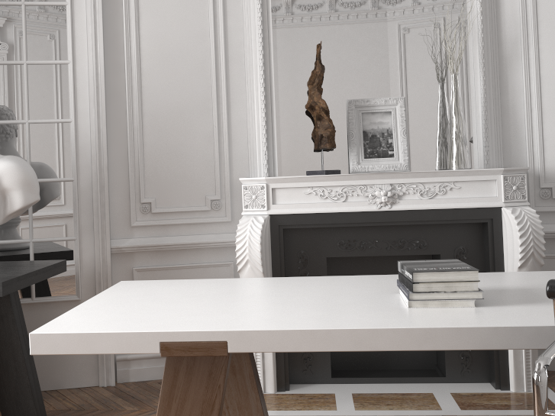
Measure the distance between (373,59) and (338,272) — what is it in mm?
1256

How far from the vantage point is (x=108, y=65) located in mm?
3821

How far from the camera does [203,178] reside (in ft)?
13.0

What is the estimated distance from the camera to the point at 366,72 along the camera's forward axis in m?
3.93

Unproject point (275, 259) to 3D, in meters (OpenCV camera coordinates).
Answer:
(-0.01, 0.27, 3.62)

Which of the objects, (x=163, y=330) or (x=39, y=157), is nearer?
(x=163, y=330)

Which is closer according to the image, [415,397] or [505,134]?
[415,397]

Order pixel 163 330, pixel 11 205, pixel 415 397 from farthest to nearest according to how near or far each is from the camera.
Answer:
pixel 415 397 > pixel 11 205 > pixel 163 330

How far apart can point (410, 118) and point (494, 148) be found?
0.50 m

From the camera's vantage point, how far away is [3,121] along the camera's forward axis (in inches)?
143

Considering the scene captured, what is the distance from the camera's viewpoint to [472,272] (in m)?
1.99

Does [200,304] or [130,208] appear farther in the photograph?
[130,208]

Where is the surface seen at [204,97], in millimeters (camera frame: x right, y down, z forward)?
(-430, -656, 3954)

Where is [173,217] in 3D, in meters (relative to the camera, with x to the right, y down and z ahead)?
(-0.61, 0.05, 3.94)

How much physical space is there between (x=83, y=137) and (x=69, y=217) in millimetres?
459

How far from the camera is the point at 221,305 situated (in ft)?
6.95

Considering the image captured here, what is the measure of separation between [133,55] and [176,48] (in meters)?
0.26

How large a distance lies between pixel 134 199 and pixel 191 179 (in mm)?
353

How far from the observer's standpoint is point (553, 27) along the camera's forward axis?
3.84m

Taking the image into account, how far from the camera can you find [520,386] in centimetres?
357

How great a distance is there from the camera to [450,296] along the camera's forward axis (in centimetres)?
199

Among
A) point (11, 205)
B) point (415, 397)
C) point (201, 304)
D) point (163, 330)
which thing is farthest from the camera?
point (415, 397)

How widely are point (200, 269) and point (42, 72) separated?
1.45 m
